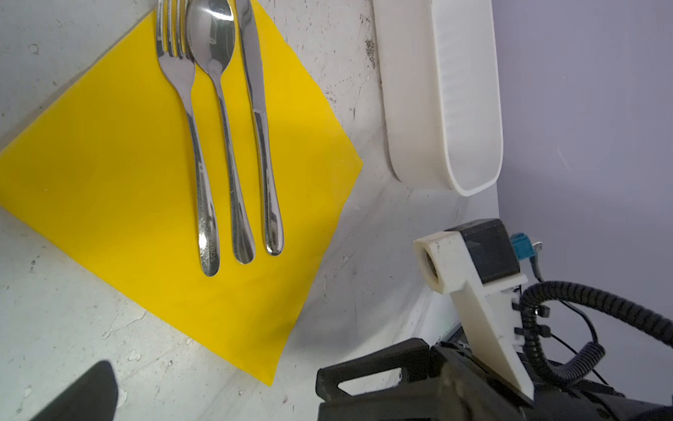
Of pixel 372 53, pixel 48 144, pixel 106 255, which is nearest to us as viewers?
pixel 48 144

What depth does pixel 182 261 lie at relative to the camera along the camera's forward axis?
0.191 meters

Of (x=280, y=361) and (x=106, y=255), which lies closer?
(x=106, y=255)

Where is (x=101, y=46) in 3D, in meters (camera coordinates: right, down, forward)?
(-0.124, -0.081, 0.156)

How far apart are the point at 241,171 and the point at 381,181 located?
17.3 cm

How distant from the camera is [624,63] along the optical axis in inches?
22.07

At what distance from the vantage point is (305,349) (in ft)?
0.899

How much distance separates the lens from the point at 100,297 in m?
0.159

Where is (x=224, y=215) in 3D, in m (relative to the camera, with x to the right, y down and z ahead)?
(-0.075, 0.003, 0.214)

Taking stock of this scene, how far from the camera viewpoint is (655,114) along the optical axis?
1.827 ft

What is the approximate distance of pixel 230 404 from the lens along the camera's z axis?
0.221 metres

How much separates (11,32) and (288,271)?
0.208m

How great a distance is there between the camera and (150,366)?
7.06 inches

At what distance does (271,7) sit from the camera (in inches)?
9.64

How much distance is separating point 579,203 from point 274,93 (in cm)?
59.7

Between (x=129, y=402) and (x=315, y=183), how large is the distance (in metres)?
0.186

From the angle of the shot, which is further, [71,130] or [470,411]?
[71,130]

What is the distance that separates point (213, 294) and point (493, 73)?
0.395 metres

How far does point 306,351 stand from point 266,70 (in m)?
0.206

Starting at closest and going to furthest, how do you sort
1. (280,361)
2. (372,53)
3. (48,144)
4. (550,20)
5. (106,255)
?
(48,144) → (106,255) → (280,361) → (372,53) → (550,20)

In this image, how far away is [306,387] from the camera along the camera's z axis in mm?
275

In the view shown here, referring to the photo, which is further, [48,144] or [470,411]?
[48,144]

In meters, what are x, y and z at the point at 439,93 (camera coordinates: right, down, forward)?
(0.087, -0.096, 0.306)
